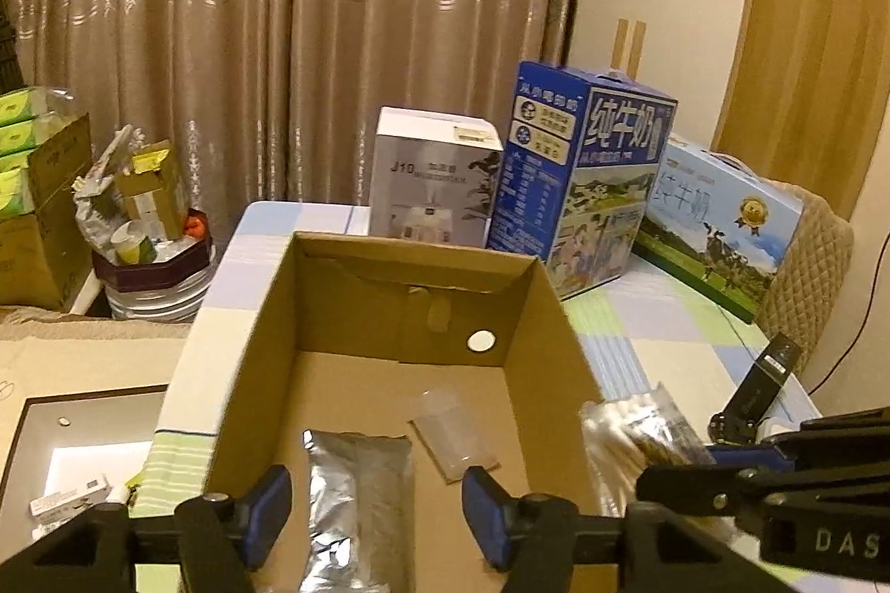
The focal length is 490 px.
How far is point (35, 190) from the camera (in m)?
0.787
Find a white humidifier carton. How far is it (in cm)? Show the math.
Position in the image: (432, 178)
Endpoints: (371, 170), (497, 185)
Span in pixels = √((497 − 371)² + (185 − 170)²) = 127 px
True span ≈ 13.7 cm
Depth = focal length × true span / span in pixels = 490 × 13.7 / 127 = 52.9 cm
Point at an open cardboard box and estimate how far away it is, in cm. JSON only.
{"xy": [235, 401], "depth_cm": 25.4}
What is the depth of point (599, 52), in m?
1.029
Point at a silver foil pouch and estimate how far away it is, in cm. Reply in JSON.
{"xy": [333, 513], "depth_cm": 28.4}
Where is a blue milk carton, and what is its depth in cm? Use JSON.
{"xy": [583, 171], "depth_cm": 45.1}
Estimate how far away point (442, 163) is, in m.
0.485
